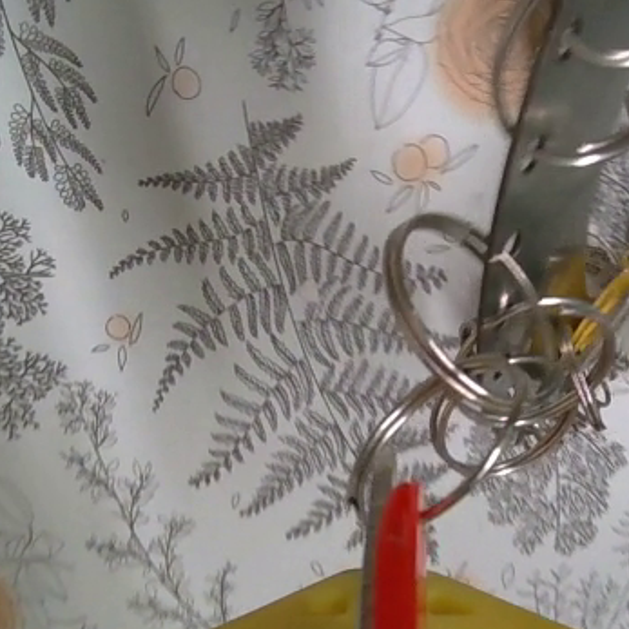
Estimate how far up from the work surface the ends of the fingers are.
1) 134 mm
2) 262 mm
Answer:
1
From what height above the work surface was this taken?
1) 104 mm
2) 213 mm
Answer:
2
